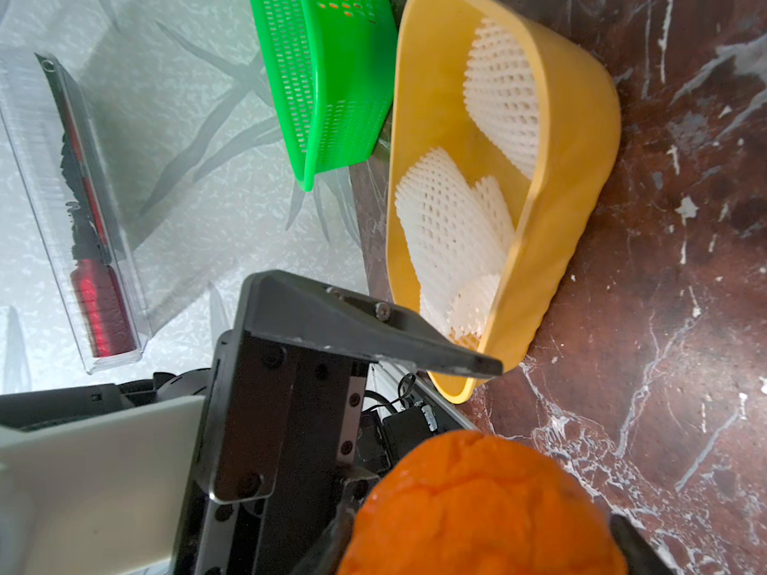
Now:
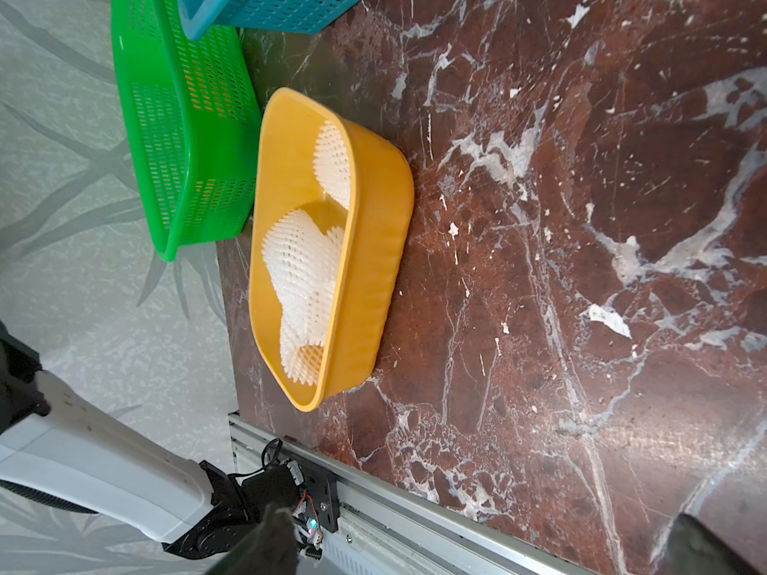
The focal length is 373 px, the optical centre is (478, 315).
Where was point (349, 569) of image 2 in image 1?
hidden
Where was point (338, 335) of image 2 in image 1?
[495, 336]
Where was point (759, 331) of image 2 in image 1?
out of view
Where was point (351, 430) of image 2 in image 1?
[490, 403]
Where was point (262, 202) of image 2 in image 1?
[399, 137]
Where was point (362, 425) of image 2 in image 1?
[504, 405]
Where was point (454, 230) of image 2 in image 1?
[689, 209]
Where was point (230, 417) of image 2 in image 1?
hidden
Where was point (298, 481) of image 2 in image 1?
[432, 427]
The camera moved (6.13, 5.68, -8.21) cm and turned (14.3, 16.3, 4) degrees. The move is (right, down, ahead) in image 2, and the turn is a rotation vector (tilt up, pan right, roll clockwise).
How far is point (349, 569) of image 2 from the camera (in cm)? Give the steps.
Same point in image 1: hidden, so can't triangulate
Depth ~ 45.3 cm
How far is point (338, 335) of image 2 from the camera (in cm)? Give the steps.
Same point in image 1: (495, 336)
Lens distortion: small
With the camera's turn undone = (495, 336) rotated by (-14.3, -16.3, -4) degrees = (390, 438)
Parallax in y = 438 - 335 = 103 px
Pixels from centre = 438 - 315 = 123 px
Depth = (focal length * move down - pixels from centre * move ahead) / parallax = (373 * 5.68 - 123 * (-8.21)) / 103 = (2118.64 - (-1009.83)) / 103 = 3128.47 / 103 = 30.4 cm
